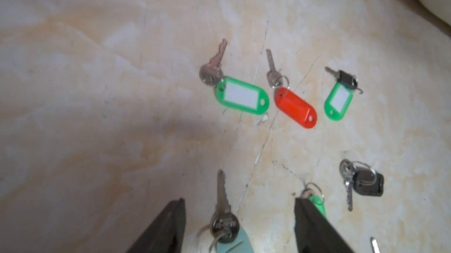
Estimate the plastic tag at column 240, row 95's real width, not how big it looks in the image.
Answer:
Roughly 0.022 m
What is the longest measurement of the plastic tag at column 240, row 95?
Answer:
Roughly 0.048 m
the depth at the plastic tag at column 240, row 95?
Answer:
Roughly 0.163 m
